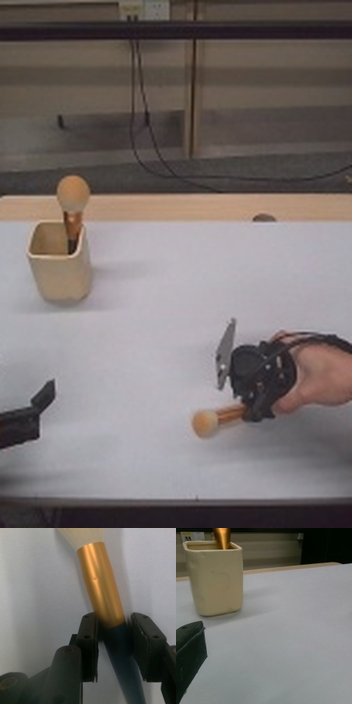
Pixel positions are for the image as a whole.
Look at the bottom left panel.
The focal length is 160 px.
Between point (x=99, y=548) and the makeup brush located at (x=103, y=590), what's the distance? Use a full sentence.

The Euclidean distance from point (x=99, y=548) to the makeup brush located at (x=103, y=590) measures 2.1 centimetres.

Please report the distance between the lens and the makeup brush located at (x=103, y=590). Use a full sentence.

The camera's distance to the makeup brush located at (x=103, y=590) comes out to 8.1 centimetres.

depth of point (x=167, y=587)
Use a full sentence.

The estimated depth of point (x=167, y=587) from the camera is 10.0 centimetres.

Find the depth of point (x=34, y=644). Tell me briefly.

Point (x=34, y=644) lies at roughly 11.9 centimetres from the camera.

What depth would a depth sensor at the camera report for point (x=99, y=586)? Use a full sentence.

The estimated depth of point (x=99, y=586) from the camera is 8.1 centimetres.

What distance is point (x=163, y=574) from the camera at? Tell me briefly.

The distance from the camera to point (x=163, y=574) is 9.9 centimetres.

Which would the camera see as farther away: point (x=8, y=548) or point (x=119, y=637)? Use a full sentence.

Between point (x=8, y=548) and point (x=119, y=637), the greater distance from the camera belongs to point (x=8, y=548).

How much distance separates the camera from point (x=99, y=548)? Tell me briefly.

In camera coordinates, point (x=99, y=548) has a depth of 7.8 centimetres.

